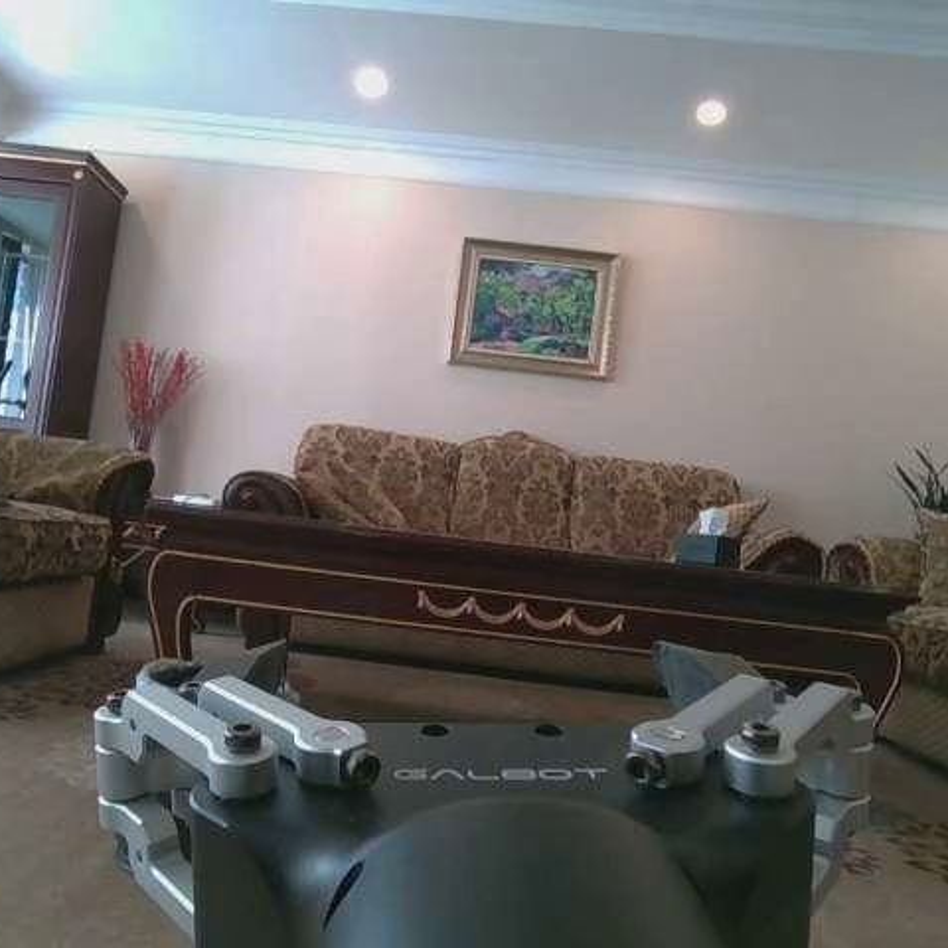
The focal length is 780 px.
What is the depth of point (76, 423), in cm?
375.7
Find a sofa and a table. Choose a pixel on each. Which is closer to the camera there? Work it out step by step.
Sofa: pixel (506, 494), depth ~ 350.3 cm
Table: pixel (506, 585), depth ~ 168.6 cm
Depths: 168.6 < 350.3
Answer: table
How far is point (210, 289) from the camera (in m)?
3.943
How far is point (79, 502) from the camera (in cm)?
229.9
